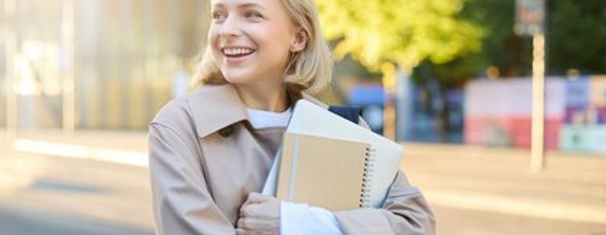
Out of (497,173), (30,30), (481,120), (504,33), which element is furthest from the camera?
(30,30)

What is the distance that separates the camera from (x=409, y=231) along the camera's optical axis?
1992 millimetres

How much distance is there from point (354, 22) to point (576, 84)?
6.87 meters

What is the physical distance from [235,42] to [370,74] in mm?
36189

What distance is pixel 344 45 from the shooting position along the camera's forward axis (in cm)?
2608

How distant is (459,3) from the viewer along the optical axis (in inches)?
984

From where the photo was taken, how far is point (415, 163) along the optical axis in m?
20.5

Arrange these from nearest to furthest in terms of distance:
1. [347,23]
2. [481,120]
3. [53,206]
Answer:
[53,206], [347,23], [481,120]

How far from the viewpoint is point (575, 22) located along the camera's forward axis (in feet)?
108

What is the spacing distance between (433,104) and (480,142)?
10.7 m

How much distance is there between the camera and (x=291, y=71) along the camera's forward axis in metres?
2.20

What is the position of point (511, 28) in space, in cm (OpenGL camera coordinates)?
(821, 351, -3528)

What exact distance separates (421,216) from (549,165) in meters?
18.3

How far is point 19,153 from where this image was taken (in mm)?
26416

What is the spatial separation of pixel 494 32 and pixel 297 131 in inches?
1340

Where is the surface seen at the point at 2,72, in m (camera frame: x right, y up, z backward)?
(-18.23, 2.70, -54.64)

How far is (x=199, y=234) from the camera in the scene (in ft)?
6.00

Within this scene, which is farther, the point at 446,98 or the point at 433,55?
the point at 446,98

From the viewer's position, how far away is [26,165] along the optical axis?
21.6 meters

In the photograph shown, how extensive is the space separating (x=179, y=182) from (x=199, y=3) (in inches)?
1699

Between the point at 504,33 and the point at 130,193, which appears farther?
the point at 504,33

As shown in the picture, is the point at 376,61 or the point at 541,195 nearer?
the point at 541,195

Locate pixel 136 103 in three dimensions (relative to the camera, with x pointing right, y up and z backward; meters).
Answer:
(-8.19, 0.70, -44.14)
